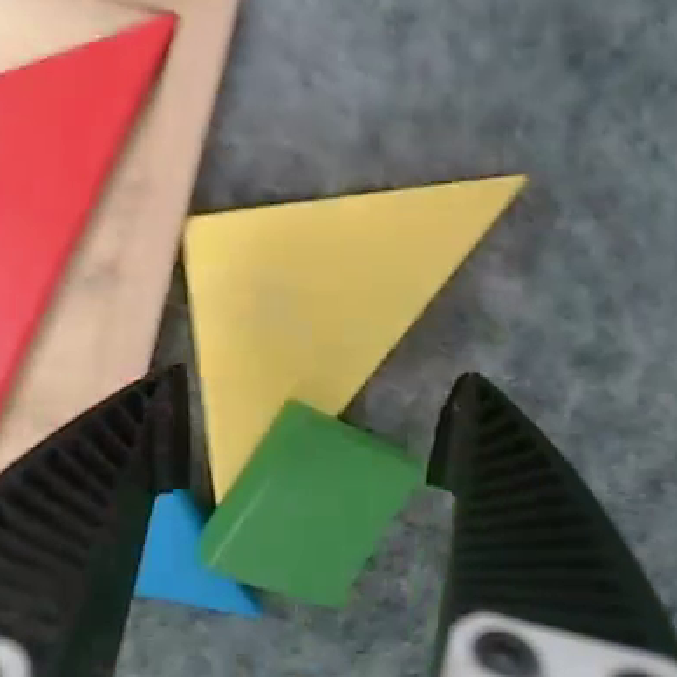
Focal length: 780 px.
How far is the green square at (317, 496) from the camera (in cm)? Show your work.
Real size ≈ 3.8 cm
Edges: (260, 586), (360, 431)
Apparent size = √((360 − 260)² + (586 − 431)²) = 184 px
Depth = focal length × real size / apparent size = 780 × 3.8 / 184 = 16.1 cm
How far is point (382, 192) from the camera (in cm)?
16.2
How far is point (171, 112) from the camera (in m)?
0.159
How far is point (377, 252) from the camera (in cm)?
16.4
